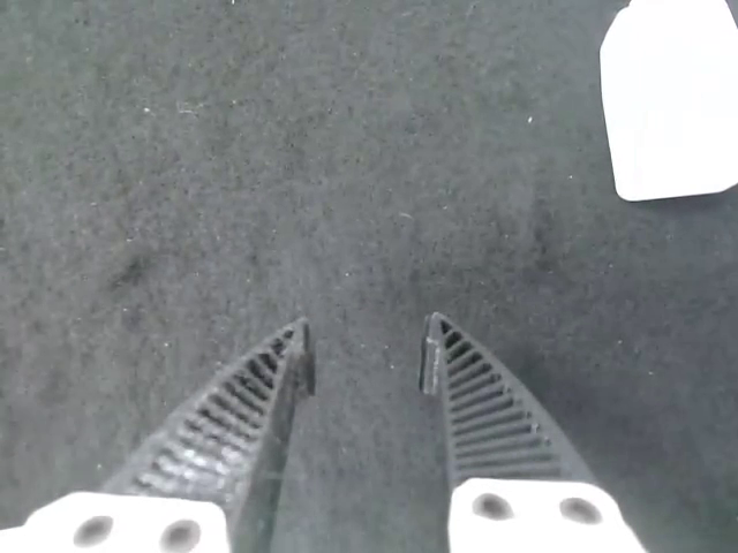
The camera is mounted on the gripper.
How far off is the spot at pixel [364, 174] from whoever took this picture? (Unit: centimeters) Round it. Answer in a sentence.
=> The z-distance from the camera to the spot at pixel [364, 174] is 16 cm.
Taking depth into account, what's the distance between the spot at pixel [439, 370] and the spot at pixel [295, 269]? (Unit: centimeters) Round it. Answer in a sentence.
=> A string stretched from the spot at pixel [439, 370] to the spot at pixel [295, 269] would measure 6 cm.
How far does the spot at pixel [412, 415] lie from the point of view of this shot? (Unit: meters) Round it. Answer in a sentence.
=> The spot at pixel [412, 415] sits 0.14 m from the camera.
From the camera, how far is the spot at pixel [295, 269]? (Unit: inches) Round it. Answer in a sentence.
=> The depth of the spot at pixel [295, 269] is 6 in.
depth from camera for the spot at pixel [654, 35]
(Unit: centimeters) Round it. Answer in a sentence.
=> From where the picture was taken, the spot at pixel [654, 35] is about 14 cm away.
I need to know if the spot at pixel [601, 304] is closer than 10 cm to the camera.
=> No.
